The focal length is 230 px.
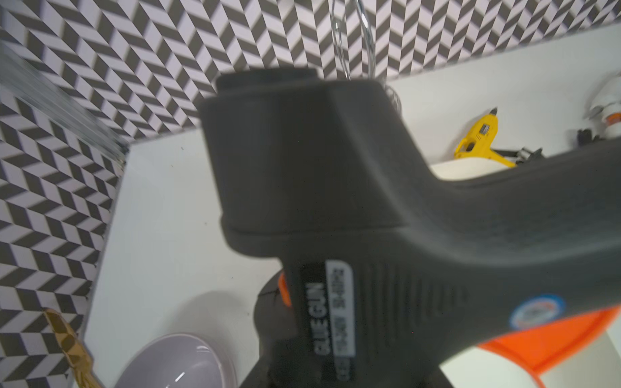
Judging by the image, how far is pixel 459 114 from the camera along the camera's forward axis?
38.5cm

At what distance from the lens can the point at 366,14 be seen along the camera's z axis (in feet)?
1.27

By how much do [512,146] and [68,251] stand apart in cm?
70.0

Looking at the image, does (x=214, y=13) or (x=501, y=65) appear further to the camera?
(x=501, y=65)

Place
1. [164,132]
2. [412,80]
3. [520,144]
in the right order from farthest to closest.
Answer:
[164,132] > [412,80] > [520,144]

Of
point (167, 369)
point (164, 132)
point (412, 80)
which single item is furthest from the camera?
point (164, 132)

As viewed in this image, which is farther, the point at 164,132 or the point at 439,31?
the point at 164,132

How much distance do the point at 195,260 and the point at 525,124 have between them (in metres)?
0.56

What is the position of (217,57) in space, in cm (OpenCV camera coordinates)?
(-15.6, -21.6, 41.4)

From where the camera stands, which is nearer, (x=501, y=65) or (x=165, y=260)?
(x=165, y=260)

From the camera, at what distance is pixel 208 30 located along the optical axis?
38.1cm

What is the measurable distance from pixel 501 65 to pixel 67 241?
0.80m

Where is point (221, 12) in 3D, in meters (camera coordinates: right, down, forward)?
(-0.130, -0.252, 0.365)

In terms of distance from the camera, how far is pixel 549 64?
1.323 ft

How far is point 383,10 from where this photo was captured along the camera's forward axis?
386 millimetres

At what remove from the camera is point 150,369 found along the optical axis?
26.0 centimetres

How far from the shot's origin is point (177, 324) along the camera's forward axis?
1.015 ft

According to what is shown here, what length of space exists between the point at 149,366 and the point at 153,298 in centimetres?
9.6

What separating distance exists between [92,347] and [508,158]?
25.34 inches

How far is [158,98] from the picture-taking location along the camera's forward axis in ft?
1.49

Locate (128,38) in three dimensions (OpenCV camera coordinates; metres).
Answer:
(-0.270, -0.217, 0.378)

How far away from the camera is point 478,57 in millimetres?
447

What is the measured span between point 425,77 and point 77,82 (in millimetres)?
610
